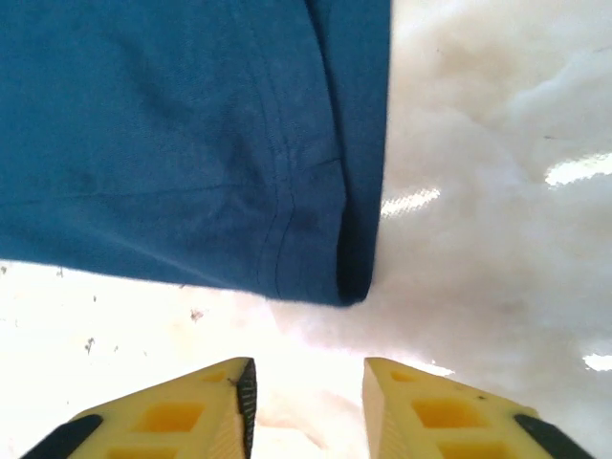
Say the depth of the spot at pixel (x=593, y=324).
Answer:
Looks like 9.9 cm.
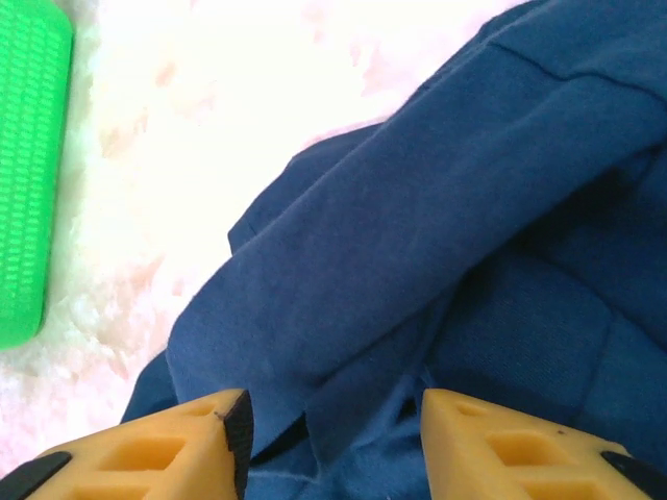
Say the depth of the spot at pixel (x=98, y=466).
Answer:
Looks like 6.1 cm.
